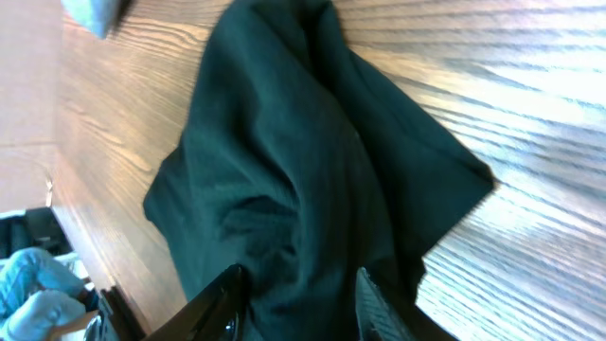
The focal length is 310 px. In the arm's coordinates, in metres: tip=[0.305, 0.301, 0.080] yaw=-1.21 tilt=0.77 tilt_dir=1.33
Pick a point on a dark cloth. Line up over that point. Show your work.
Dark cloth: pixel (316, 183)
Going straight down, the gripper lands at: (388, 239)
Offset right in the picture ≈ -0.020 m
Offset up in the picture ≈ 0.028 m
Picture right, in the arm's axes = (cos(yaw), sin(yaw)) = (cos(-1.21), sin(-1.21)) = (0.353, -0.936)
Picture up, in the arm's axes = (-sin(yaw), cos(yaw)) = (0.936, 0.353)
Move = offset right · picture right + offset up · picture up = -0.020 · (0.353, -0.936) + 0.028 · (0.936, 0.353) = (0.019, 0.029) m
Target = tip + move = (0.305, 0.301) + (0.019, 0.029) = (0.324, 0.330) m
Distance to move = √(0.019² + 0.029²) = 0.035 m
Lined up before moving (within 0.02 m)? 0.035 ≥ 0.02, so no
